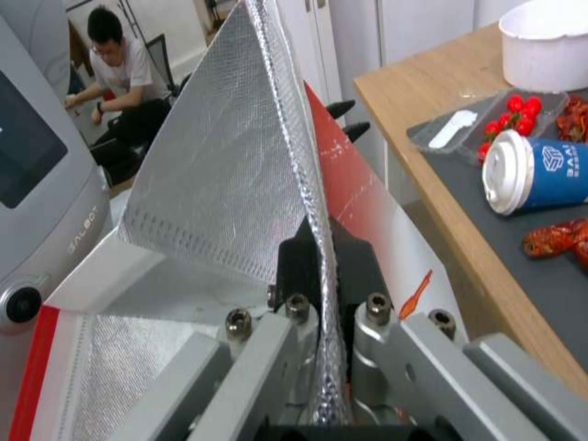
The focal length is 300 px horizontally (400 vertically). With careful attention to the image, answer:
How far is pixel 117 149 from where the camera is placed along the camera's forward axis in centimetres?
165.5

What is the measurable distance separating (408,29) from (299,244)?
1.350m

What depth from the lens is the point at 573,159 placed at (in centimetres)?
37.4

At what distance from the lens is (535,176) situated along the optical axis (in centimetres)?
37.3

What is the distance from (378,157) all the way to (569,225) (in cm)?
123.7

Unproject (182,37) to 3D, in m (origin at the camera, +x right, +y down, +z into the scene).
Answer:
(-1.151, -1.394, 2.950)

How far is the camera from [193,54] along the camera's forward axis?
3050mm

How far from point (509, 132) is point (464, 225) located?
4.32 inches

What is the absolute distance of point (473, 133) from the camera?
0.534m

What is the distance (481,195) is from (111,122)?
6.950ft

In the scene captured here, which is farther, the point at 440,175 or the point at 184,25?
the point at 184,25

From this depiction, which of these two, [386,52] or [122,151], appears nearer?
[386,52]

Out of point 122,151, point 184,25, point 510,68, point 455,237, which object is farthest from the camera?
point 184,25

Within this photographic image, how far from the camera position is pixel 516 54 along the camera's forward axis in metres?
0.590

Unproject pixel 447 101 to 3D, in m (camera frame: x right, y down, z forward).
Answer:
(0.345, -0.206, 0.676)

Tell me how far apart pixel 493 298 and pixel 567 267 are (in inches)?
3.53

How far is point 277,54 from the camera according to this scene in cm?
12.2

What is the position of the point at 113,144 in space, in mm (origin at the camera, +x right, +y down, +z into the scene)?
(-1024, -320, 1626)

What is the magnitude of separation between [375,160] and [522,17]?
925 mm

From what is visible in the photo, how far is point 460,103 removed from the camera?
0.653m

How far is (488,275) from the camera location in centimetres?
37.3

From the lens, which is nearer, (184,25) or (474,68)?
(474,68)

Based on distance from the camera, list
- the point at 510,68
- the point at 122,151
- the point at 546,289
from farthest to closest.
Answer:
1. the point at 122,151
2. the point at 510,68
3. the point at 546,289
